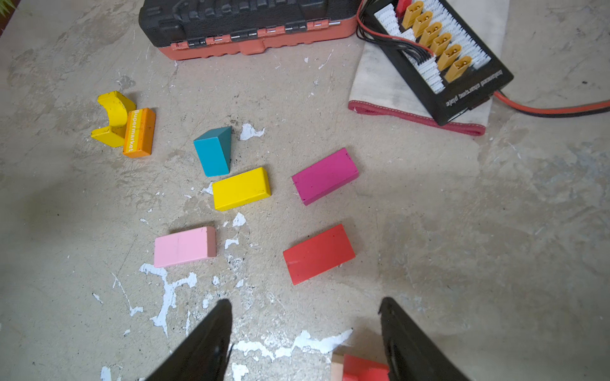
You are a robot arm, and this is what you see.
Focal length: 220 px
Question: I want to know how far the yellow block near <244, 188> is from the camera. Answer in mm.
Answer: around 222 millimeters

Question: Grasp planning: width of the yellow block near <244, 188> in mm?
Answer: around 30 millimeters

Question: Looking at this photo, is the orange block near <140, 119> or the teal block near <213, 144> farther from where the picture was taken?
Answer: the orange block

Question: Roughly how long would you say the orange block near <140, 119> is in mm?
Answer: around 60 millimeters

